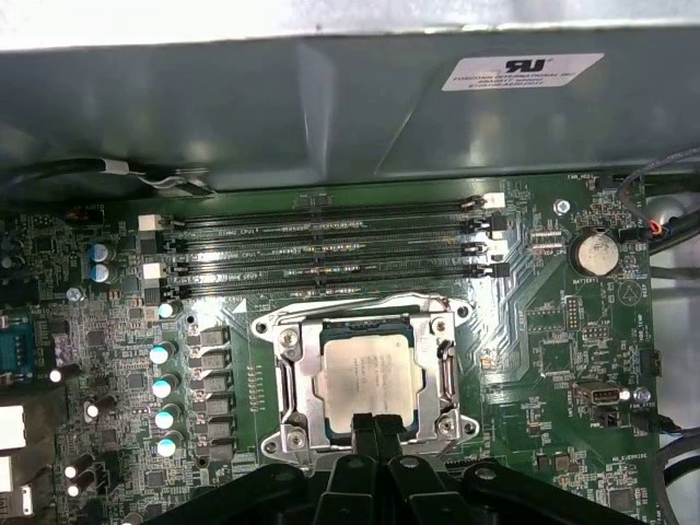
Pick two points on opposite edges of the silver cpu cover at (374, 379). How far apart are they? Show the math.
Real span ~ 8.2 cm
Edge pixels: (278, 388), (457, 372)
Apparent span = sqrt((457 - 278)**2 + (388 - 372)**2) = 180 px
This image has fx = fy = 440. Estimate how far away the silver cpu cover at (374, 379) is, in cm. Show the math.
Depth = focal length * real span / apparent span = 440 * 8.2 / 180 = 20.0 cm
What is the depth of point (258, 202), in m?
0.197
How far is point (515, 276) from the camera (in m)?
0.206
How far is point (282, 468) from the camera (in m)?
0.108
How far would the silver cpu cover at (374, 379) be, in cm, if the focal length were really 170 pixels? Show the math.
Depth = focal length * real span / apparent span = 170 * 8.2 / 180 = 7.7 cm
